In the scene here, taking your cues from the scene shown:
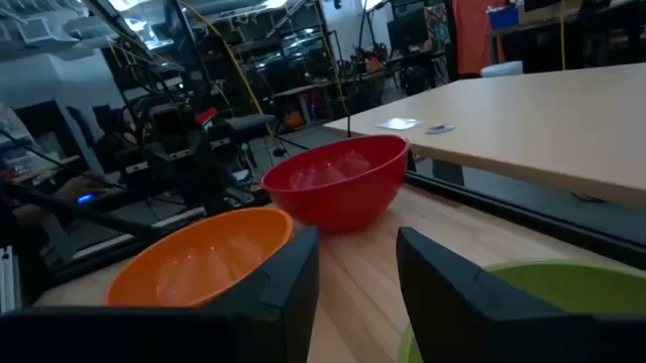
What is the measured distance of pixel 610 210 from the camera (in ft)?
1.239

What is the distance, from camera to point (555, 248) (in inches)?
13.53

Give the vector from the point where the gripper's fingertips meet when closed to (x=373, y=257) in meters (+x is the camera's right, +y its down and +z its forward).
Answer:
(0.053, 0.079, 0.315)

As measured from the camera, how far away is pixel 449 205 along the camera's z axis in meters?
0.494

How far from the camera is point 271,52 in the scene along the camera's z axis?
4.803m

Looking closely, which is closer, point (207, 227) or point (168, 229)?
point (207, 227)

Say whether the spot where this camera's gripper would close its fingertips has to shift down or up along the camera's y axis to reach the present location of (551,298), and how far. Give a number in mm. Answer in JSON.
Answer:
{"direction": "down", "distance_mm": 66}

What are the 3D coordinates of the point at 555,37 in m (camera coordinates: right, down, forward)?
(1.768, -1.111, 2.484)

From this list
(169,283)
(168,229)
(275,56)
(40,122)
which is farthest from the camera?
(275,56)

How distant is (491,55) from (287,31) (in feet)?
9.524

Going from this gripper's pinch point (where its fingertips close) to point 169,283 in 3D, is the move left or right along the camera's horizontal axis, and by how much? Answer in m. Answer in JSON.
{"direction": "left", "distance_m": 0.205}

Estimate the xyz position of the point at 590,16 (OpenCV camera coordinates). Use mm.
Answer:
(1850, -1156, 2256)

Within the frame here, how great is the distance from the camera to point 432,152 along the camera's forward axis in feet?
2.281

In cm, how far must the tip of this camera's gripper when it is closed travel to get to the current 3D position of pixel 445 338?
4.4

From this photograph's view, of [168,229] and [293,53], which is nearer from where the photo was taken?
[168,229]

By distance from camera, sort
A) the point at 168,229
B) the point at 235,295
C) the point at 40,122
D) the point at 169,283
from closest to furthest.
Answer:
1. the point at 235,295
2. the point at 169,283
3. the point at 168,229
4. the point at 40,122

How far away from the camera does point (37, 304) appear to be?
1.840 feet

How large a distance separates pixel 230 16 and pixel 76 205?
4708mm

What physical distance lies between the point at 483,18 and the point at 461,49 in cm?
37.5

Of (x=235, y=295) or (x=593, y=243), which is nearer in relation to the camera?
(x=235, y=295)

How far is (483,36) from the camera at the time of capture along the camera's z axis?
10.565 ft

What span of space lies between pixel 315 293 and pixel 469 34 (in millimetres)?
3930

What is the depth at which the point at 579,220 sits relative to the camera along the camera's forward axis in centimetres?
36.9

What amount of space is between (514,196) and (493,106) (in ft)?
1.657

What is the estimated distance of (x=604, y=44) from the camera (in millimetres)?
2281

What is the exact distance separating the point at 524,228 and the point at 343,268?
22.4 cm

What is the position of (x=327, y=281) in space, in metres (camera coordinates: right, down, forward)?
(0.003, 0.122, 0.402)
